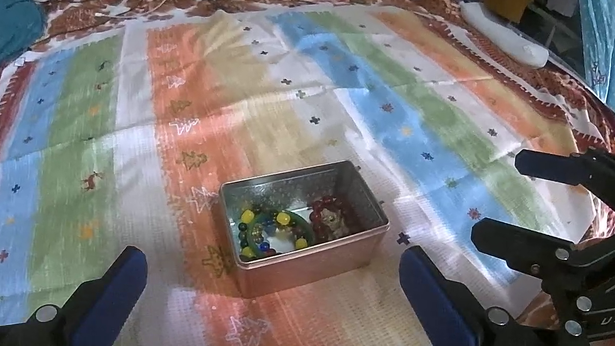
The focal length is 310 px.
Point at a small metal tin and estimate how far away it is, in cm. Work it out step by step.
Position in the image: (285, 191)
Edge pixels: (293, 170), (319, 279)
Apparent size = sqrt((319 - 293)^2 + (279 - 170)^2) = 112 px
Actual size: about 11.0 cm
Depth = focal length * actual size / apparent size = 310 * 11.0 / 112 = 30.4 cm
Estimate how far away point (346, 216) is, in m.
0.338
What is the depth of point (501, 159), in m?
0.433
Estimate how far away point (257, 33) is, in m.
0.665
